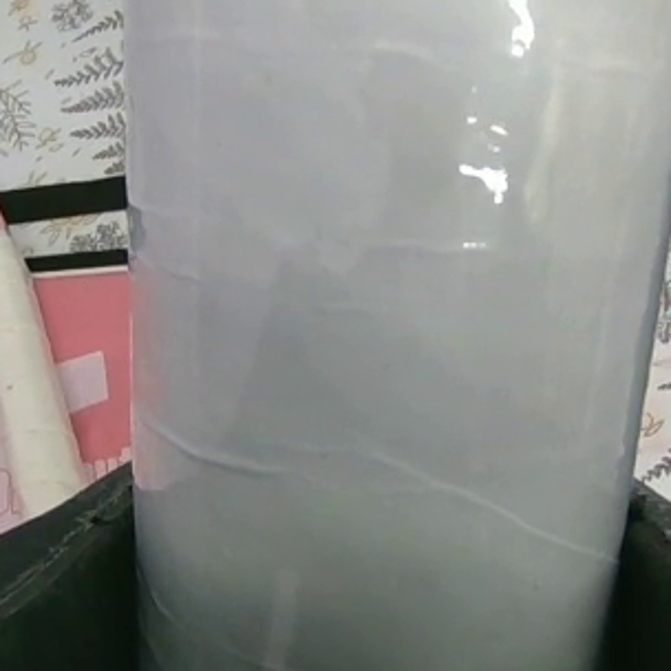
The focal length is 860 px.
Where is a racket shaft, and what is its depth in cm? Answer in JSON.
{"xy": [43, 453], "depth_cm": 33.0}
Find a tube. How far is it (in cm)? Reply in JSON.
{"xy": [411, 40], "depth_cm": 7.2}
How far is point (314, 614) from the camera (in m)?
0.087
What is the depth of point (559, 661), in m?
0.096
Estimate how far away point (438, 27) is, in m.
0.072
